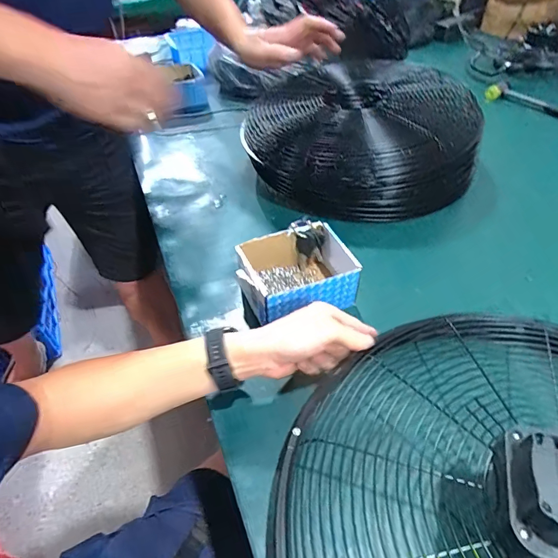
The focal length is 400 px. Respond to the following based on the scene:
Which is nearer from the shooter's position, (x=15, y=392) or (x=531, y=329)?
(x=15, y=392)

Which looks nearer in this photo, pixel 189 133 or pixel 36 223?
pixel 36 223

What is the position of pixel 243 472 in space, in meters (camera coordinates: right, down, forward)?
(-0.034, 0.185, 0.381)

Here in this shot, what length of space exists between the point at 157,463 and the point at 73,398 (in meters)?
0.82

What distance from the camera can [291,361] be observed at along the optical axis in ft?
1.29

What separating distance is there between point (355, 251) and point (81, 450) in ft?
3.23

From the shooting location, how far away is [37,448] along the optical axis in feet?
1.26

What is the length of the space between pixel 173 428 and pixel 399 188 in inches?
35.33

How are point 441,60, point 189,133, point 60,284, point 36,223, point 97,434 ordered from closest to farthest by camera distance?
point 97,434, point 36,223, point 189,133, point 441,60, point 60,284

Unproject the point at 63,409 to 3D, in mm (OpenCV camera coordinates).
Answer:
(-208, 126, 384)

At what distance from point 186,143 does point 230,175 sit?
0.536ft

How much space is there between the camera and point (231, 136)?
89.3 cm

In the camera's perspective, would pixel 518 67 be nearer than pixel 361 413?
No

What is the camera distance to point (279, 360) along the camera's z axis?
15.42 inches

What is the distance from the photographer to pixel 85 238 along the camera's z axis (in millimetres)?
897

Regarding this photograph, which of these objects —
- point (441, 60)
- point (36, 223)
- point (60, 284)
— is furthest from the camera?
point (60, 284)

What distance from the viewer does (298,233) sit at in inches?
21.29

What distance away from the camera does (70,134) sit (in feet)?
2.20

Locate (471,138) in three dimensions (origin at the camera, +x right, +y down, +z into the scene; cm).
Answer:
(31.2, -22.8, 64.7)

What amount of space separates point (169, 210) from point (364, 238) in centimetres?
34.5

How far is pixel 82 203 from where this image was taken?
0.81 metres

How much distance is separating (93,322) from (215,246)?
41.52 inches

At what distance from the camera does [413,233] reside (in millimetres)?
635
